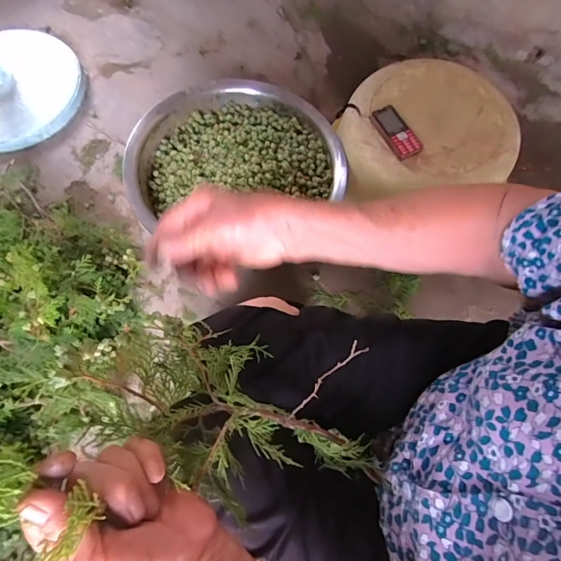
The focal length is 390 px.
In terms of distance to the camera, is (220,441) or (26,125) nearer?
(220,441)

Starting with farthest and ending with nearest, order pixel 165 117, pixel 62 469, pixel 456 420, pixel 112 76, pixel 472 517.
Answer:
pixel 112 76
pixel 165 117
pixel 456 420
pixel 472 517
pixel 62 469

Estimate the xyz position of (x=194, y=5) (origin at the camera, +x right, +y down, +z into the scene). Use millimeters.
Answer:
(-264, -846, 1198)

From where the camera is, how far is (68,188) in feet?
3.199

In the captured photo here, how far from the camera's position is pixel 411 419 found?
36.1cm

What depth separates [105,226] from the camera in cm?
92.7

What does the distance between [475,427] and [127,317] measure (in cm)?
72.0

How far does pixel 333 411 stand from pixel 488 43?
1108mm

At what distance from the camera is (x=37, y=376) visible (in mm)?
723

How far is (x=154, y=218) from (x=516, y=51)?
38.82 inches

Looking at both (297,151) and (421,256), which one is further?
(297,151)

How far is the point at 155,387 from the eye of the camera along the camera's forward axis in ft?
1.018

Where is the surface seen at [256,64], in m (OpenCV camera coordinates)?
(-0.069, -0.615, 1.110)

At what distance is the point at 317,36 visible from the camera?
1137 mm

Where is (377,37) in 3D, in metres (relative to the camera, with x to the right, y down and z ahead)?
(0.271, -0.678, 1.086)

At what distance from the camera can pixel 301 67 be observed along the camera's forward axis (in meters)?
1.086

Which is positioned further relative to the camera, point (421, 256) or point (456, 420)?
point (421, 256)

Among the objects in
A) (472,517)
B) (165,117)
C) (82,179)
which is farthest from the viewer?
(82,179)

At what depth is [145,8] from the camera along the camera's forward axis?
47.31 inches

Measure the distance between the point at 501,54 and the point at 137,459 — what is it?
3.998ft

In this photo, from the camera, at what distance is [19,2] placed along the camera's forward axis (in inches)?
48.87

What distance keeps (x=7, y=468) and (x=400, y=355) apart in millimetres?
690

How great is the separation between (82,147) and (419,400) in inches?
40.59
